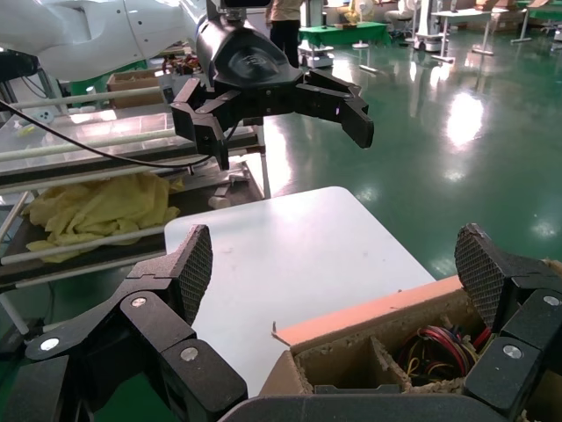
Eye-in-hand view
how much behind the spot at (x=39, y=394) is the spot at (x=345, y=207)
(in millimeters) Digits only.

1031

How much is the distance from the spot at (x=140, y=216) to the spot at (x=255, y=295) (millimeters)? Digits only.

896

What distance separates the spot at (x=395, y=338) from the spot at (x=345, y=207) (millimeters)? Digits only.

685

Find the distance between the spot at (x=94, y=200) and the camera. (in millimeters) Digits only.

1506

What's the camera depth reading for the spot at (x=395, y=338) (millimeters)? Digits only.

445

